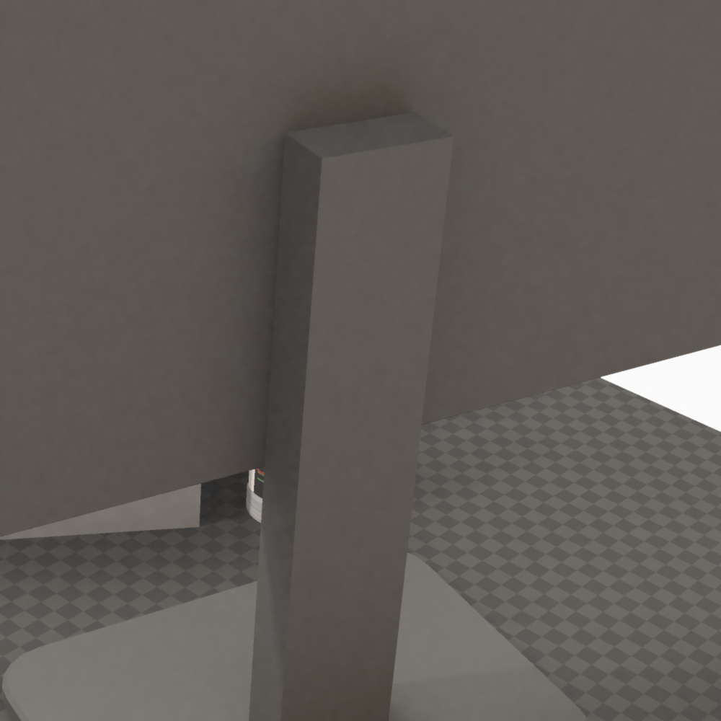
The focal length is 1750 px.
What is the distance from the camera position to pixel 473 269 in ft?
2.283

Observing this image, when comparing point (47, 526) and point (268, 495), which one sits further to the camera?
point (47, 526)

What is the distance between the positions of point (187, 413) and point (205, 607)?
0.623ft

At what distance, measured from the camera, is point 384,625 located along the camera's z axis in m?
0.724

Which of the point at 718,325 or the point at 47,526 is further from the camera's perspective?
the point at 47,526

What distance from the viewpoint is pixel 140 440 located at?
64.3cm

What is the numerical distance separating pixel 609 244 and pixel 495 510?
0.760ft

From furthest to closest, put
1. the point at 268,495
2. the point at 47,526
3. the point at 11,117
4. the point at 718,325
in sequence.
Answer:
the point at 47,526
the point at 718,325
the point at 268,495
the point at 11,117

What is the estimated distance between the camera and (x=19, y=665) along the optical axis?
0.767 m

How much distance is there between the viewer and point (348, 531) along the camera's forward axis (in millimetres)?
686

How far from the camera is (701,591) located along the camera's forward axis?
87.3 centimetres

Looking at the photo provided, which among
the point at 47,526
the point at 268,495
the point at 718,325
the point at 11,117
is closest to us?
the point at 11,117

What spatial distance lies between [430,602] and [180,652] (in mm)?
124

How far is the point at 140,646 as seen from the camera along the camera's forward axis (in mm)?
785

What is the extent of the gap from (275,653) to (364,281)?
16.9 cm

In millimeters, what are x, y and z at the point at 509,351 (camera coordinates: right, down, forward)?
(62, -4, 729)

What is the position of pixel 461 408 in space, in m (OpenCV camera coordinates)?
(0.042, 0.020, 0.729)

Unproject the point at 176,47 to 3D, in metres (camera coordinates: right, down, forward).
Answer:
(-0.061, -0.103, 0.576)

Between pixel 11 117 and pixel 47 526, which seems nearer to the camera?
pixel 11 117

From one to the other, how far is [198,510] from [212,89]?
337 mm

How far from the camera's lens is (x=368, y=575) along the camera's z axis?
0.705 metres

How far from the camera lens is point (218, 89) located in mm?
593

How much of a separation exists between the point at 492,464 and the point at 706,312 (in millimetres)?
209
